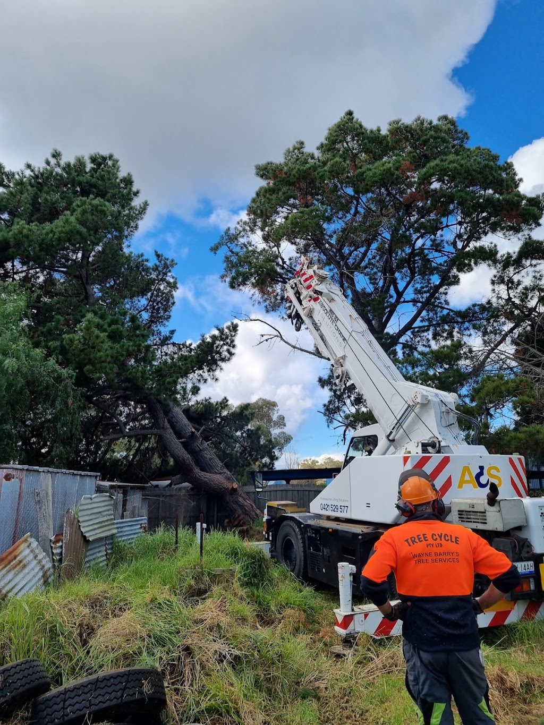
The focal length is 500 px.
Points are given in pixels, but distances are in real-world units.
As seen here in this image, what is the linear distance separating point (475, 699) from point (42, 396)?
388 inches

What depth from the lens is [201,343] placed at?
1420cm

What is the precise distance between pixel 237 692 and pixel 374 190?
12237 mm

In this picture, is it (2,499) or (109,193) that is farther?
(109,193)

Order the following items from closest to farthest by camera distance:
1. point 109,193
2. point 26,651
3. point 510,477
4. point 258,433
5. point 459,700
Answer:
point 459,700 < point 26,651 < point 510,477 < point 109,193 < point 258,433

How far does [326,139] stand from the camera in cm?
1456

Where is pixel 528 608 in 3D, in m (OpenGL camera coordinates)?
(2.80, -2.69, -5.48)

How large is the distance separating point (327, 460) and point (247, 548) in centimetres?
4254

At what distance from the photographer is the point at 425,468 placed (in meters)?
5.91

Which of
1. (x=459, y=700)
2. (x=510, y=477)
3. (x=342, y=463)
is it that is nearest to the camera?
(x=459, y=700)

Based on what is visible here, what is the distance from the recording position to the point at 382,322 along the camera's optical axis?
48.8 feet

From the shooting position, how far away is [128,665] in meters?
3.58

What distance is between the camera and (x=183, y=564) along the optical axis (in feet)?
18.0

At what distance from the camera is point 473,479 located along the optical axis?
243 inches

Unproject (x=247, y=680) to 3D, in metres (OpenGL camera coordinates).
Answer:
(-0.18, -2.38, -3.77)

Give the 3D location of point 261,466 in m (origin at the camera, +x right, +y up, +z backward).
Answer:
(-0.39, -3.93, -18.97)

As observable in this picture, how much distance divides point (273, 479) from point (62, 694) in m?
9.13

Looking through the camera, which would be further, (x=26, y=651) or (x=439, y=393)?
(x=439, y=393)

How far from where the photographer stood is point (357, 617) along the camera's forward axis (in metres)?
5.12

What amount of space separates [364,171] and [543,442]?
7827 mm

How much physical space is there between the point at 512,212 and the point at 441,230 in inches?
70.3

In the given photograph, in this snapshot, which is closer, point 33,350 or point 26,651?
point 26,651

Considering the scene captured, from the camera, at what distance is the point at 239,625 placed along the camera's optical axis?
437 cm
